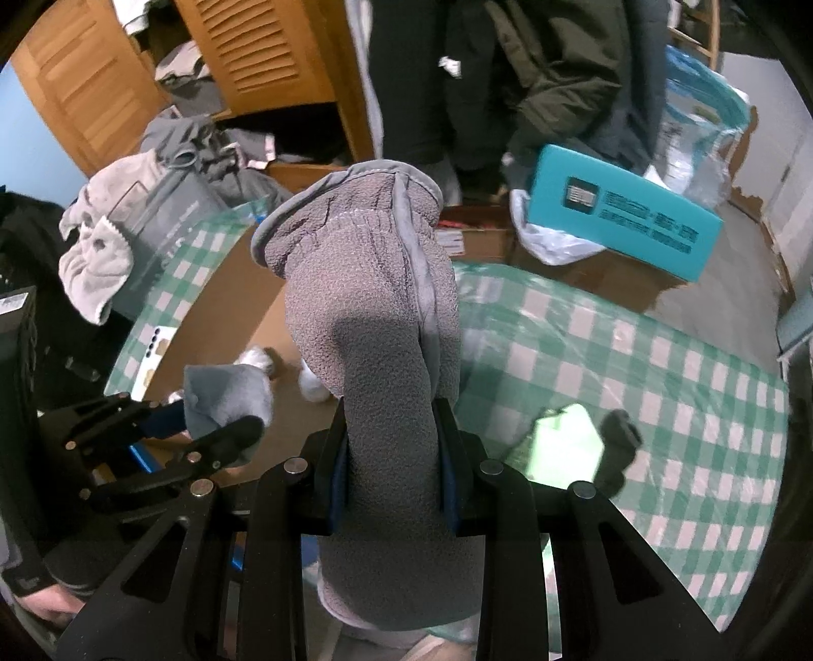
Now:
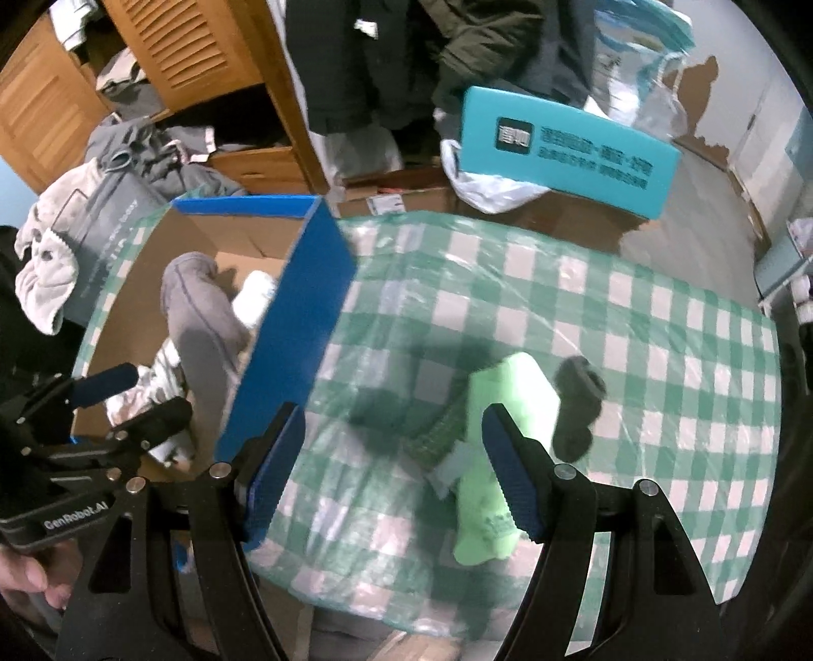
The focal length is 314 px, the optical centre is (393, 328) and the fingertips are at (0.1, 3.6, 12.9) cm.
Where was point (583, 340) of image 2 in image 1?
[625, 395]
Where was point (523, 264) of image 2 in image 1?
[583, 325]
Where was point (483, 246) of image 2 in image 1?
[552, 304]
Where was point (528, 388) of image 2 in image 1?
[580, 435]
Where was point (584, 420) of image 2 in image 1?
[620, 465]
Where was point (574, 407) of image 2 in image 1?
[614, 454]
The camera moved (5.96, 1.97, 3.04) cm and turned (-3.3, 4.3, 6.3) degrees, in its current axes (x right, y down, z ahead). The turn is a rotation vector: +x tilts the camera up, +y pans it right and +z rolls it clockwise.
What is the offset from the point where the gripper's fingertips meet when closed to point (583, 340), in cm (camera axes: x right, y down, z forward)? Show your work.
Match in image 1: (625, 395)
Lens distortion: too large to triangulate
Estimated depth ≈ 26.7 cm
Right of the camera ≈ 18.5 cm
Down from the camera ≈ 1.1 cm
Offset = (right, down, depth) − fingertips = (18.5, 1.1, 26.7) − (0.1, 3.6, 12.9) = (18.4, -2.5, 13.8) cm
Between the fingers? no
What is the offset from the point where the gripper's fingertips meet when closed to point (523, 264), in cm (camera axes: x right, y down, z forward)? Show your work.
Match in image 1: (583, 325)
Lens distortion: too large to triangulate
Estimated depth ≈ 29.4 cm
Right of the camera ≈ 13.1 cm
Down from the camera ≈ -6.5 cm
Offset = (right, down, depth) − fingertips = (13.1, -6.5, 29.4) − (0.1, 3.6, 12.9) = (13.0, -10.1, 16.5) cm
Between the fingers? no
